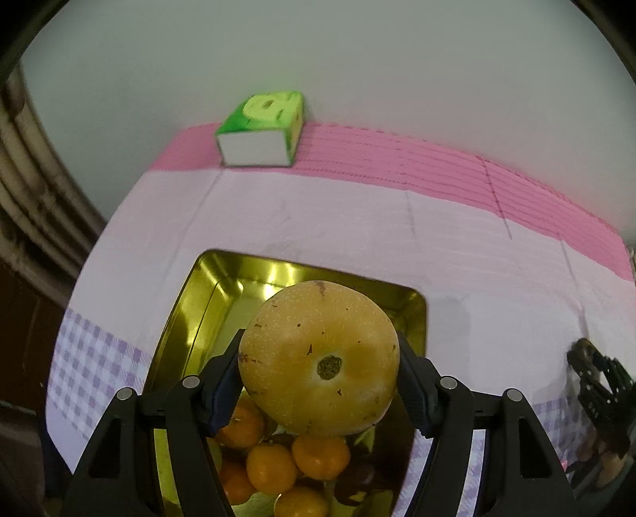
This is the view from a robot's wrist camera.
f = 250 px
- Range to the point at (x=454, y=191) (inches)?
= 11.2
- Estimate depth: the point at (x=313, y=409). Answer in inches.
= 3.0
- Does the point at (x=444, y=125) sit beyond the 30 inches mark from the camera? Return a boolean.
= False
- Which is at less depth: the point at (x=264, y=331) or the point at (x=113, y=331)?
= point at (x=264, y=331)
